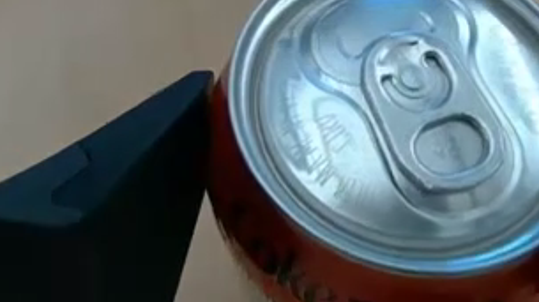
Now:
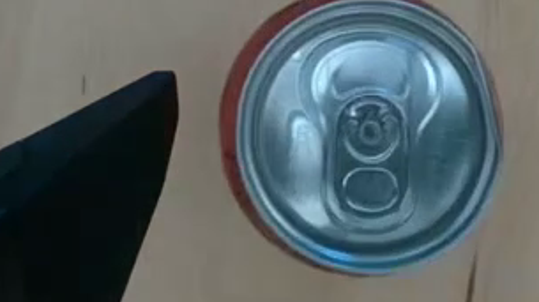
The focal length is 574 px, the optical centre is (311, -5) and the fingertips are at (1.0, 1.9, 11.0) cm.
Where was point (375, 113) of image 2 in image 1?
[406, 56]
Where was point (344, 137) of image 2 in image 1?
[383, 93]
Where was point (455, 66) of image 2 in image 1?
out of view
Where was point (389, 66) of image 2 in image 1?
[395, 8]
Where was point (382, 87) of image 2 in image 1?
[399, 30]
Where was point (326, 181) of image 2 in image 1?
[388, 160]
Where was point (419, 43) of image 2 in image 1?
out of view
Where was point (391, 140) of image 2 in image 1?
[443, 75]
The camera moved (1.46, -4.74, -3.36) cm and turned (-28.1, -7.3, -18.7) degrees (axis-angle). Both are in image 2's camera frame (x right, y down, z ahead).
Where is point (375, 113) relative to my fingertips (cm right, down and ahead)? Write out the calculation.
Same point in image 1: (406, 56)
Lens distortion: small
Corrected for the turn = (406, 56) rotated by (28.1, 7.3, 18.7) degrees = (513, -190)
Shift in y = -190 - 113 = -303 px
Pixels from centre = -190 - (-5) = -185 px
Depth = (focal length * move down - pixels from centre * move ahead) / shift = (574 * (-4.74) - (-185) * (-3.36)) / (-303) = (-2720.76 - 621.6) / (-303) = -3342.36 / (-303) = 11.0 cm
Right of the camera = (x - centre x) * depth / focal length = (375 - 311) * 11.0 / 574 = 1.2 cm
Down from the camera = (y - centre y) * depth / focal length = (113 - (-5)) * 11.0 / 574 = 2.3 cm
From the fingertips = (right, down, depth) - fingertips = (1.2, 2.3, 11.0) - (1.0, 1.9, 11.0) = (0.2, 0.4, 0.0) cm
Between the fingers? yes
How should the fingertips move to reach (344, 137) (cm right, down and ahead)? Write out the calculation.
Same point in image 1: (383, 93)
Lens distortion: small
Corrected for the turn = (383, 93) rotated by (28.1, 7.3, 18.7) degrees = (473, -160)
Shift in y = -160 - 137 = -297 px
Pixels from centre = -160 - (-5) = -155 px
Depth = (focal length * move down - pixels from centre * move ahead) / shift = (574 * (-4.74) - (-155) * (-3.36)) / (-297) = (-2720.76 - 520.8) / (-297) = -3241.56 / (-297) = 10.9 cm
Right of the camera = (x - centre x) * depth / focal length = (344 - 311) * 10.9 / 574 = 0.6 cm
Down from the camera = (y - centre y) * depth / focal length = (137 - (-5)) * 10.9 / 574 = 2.7 cm
From the fingertips = (right, down, depth) - fingertips = (0.6, 2.7, 10.9) - (1.0, 1.9, 11.0) = (-0.4, 0.8, -0.1) cm
Between the fingers? yes
